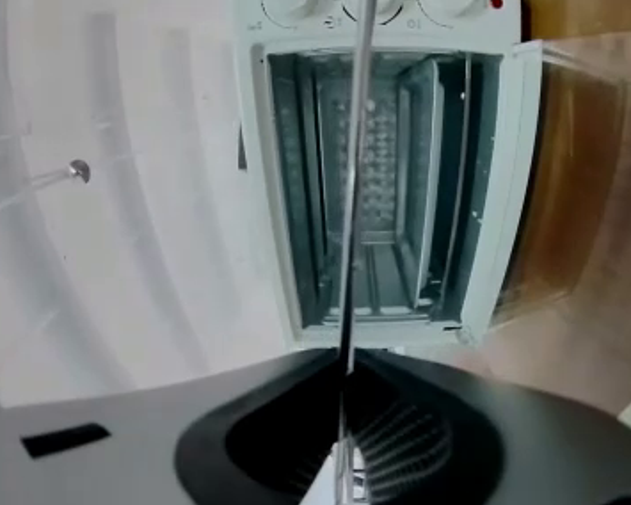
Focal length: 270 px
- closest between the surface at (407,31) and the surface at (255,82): the surface at (407,31)
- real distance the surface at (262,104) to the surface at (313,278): 9.5 inches
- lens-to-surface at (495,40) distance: 6.0 inches
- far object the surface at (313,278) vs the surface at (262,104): the surface at (313,278)
